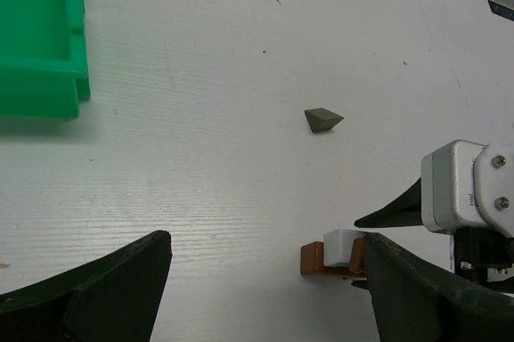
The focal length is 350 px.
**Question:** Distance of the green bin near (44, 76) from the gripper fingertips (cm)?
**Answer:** 20.0 centimeters

